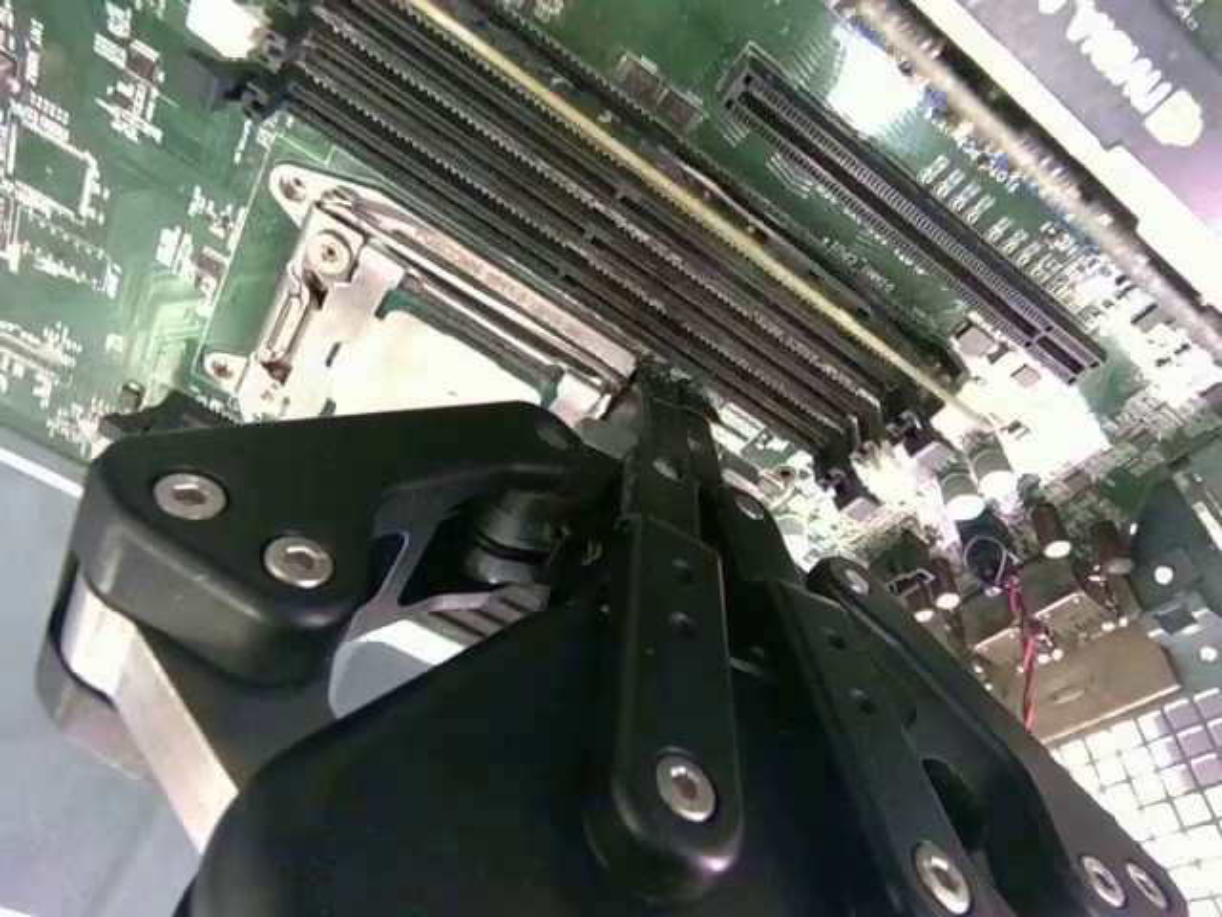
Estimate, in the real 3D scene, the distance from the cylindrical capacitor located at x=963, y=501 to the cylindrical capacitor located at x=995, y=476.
0.009 m
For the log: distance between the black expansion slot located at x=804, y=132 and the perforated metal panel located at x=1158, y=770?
0.151 m
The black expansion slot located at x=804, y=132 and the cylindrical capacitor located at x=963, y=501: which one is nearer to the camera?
the black expansion slot
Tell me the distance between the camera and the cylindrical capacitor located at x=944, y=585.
0.189 m
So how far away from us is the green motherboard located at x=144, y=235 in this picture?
0.163 m
